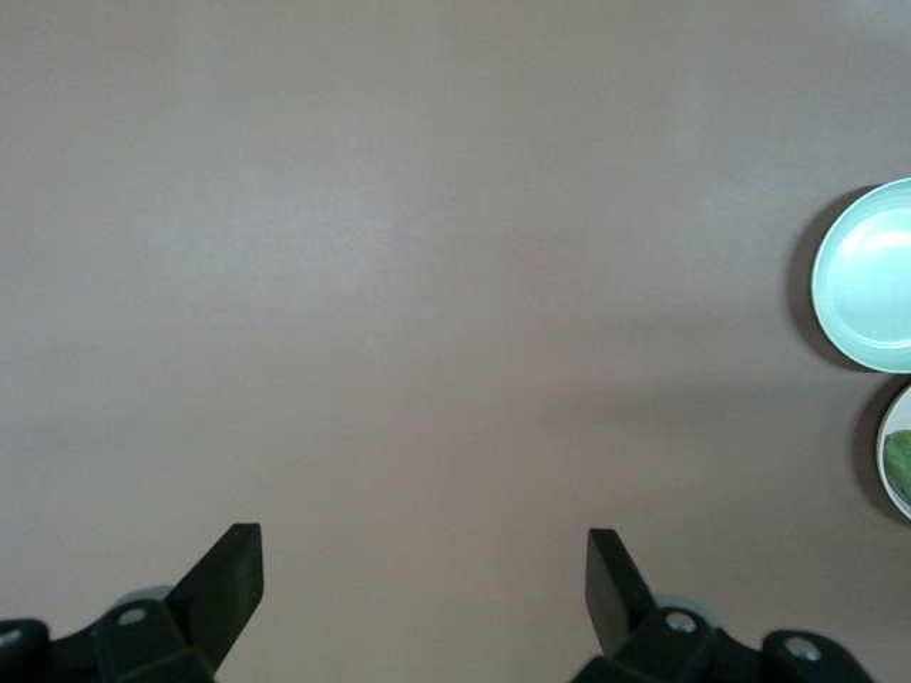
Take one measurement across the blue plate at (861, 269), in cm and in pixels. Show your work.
Real size ≈ 16.9 cm
Opposite edges: (861, 198), (861, 363)
Apparent size = 363 - 198 = 165 px
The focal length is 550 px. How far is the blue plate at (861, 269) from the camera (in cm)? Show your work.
Depth = focal length · real size / apparent size = 550 · 16.9 / 165 = 56.3 cm
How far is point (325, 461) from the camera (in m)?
0.631
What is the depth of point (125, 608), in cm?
11.0
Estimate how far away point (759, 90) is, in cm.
56.2
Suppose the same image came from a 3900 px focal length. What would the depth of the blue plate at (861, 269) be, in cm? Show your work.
Depth = focal length · real size / apparent size = 3900 · 16.9 / 165 = 399.5 cm
